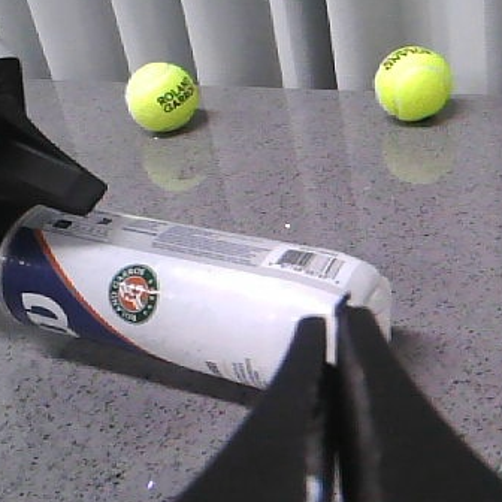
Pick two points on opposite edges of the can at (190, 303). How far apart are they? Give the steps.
True size ≈ 6.9 cm
Opposite edges: (180, 363), (204, 229)
Apparent size = √((204 - 180)² + (363 - 229)²) = 136 px
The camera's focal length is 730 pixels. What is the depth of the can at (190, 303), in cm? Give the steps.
Distance from the camera = focal length · true size / apparent size = 730 · 6.9 / 136 = 37.0 cm
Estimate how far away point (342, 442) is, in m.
0.093
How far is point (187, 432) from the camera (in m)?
0.368
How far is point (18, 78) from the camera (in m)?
0.432
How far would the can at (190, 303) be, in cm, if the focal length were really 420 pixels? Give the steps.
Distance from the camera = focal length · true size / apparent size = 420 · 6.9 / 136 = 21.3 cm
